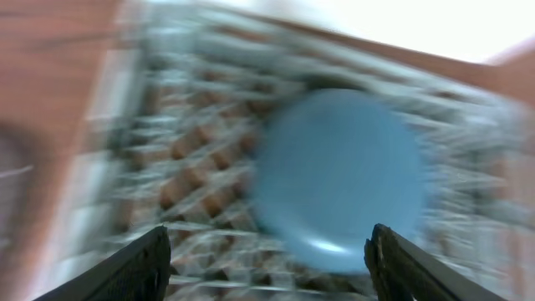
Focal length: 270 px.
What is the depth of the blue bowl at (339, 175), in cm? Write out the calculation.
Real size ≈ 17.5 cm
Edges: (281, 240), (402, 119)
Size in the image = √((402 - 281)² + (240 - 119)²) = 171 px
Distance = focal length · real size / size in the image = 270 · 17.5 / 171 = 27.6 cm
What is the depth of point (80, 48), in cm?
32.9
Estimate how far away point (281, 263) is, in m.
0.316
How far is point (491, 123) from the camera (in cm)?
39.1
